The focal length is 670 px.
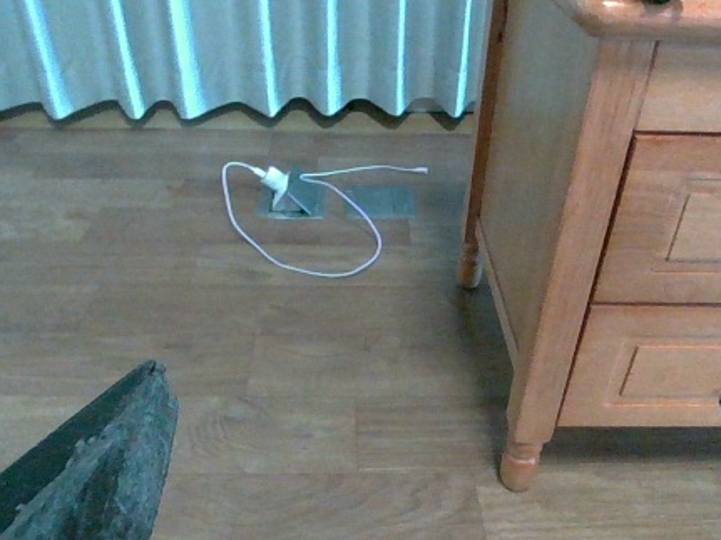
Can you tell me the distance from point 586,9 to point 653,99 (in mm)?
85

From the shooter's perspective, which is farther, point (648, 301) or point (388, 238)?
point (388, 238)

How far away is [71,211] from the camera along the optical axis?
120.2 centimetres

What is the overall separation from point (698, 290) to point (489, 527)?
12.71 inches

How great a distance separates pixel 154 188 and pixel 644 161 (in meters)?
1.010

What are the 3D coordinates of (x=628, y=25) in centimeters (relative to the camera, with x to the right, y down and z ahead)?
(16.5, -15.0, 40.1)

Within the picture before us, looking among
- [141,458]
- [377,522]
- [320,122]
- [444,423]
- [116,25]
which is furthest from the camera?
[320,122]

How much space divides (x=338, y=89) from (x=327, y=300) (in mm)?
676

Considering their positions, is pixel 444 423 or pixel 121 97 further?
pixel 121 97

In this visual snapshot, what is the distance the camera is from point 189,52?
1423mm

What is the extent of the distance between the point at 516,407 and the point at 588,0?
392 millimetres

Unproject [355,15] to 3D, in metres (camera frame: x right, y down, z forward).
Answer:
(-0.010, -0.543, 1.412)

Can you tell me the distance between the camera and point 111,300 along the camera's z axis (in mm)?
994

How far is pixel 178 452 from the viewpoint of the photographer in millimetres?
766

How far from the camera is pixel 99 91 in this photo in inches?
58.22

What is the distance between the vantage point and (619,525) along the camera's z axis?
2.251ft

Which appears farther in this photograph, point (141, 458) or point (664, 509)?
point (664, 509)

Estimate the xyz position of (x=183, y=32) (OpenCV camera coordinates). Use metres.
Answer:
(-0.370, -0.497, 1.388)

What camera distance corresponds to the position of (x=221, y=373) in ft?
2.866

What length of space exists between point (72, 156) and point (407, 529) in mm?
1084

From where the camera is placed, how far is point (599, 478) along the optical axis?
2.414 feet

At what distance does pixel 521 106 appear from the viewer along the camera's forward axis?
65.4 centimetres

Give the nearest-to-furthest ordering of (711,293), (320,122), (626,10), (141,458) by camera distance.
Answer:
(141,458) → (626,10) → (711,293) → (320,122)
